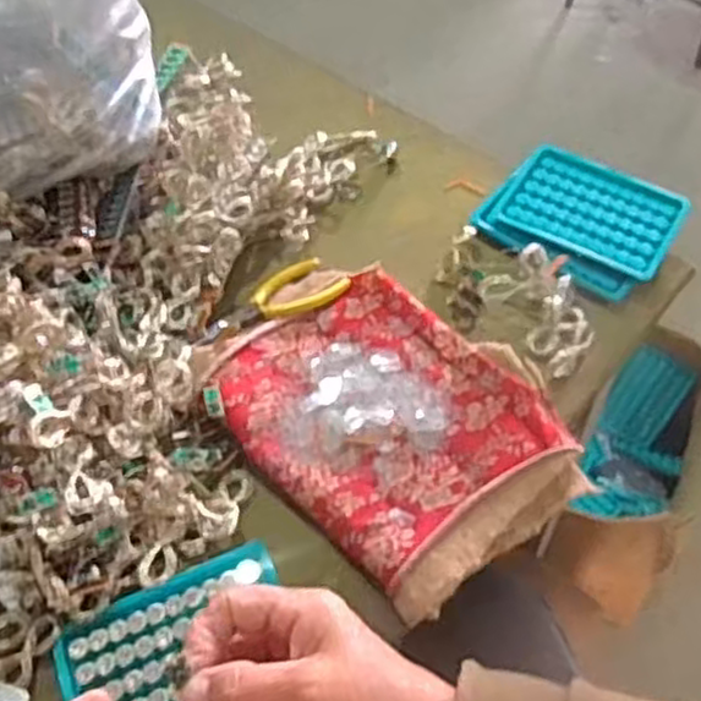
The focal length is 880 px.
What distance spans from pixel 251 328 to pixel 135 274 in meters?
0.109

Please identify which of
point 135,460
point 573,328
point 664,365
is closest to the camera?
point 135,460

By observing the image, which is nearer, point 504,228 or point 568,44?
point 504,228

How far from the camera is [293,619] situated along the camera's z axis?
0.389m

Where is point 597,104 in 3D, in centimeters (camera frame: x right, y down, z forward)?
(51.9, -51.6, 182.9)

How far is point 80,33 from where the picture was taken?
0.611 m

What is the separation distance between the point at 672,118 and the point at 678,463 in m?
0.877

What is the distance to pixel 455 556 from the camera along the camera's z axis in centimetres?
52.1

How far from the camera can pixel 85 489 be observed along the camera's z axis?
51.5 centimetres

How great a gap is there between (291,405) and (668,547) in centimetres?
61.7

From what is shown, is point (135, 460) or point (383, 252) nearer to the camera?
point (135, 460)

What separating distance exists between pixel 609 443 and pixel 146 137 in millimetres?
790

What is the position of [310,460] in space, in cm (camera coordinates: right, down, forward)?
(-2.6, 7.0, 56.4)

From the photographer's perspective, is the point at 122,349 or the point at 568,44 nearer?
the point at 122,349

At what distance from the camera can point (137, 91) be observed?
67.5 cm

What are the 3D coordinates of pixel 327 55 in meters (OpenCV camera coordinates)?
(-0.057, -0.725, 2.157)

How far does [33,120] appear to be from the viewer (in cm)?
62.0

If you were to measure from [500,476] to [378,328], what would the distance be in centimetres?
14.1

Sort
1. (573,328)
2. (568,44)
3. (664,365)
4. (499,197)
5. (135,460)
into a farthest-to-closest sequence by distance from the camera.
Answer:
(568,44) → (664,365) → (499,197) → (573,328) → (135,460)

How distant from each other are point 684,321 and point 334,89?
0.976m

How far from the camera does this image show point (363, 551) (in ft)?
1.729

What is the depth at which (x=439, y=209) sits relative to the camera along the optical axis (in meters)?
0.716

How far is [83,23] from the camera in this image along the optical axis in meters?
0.611
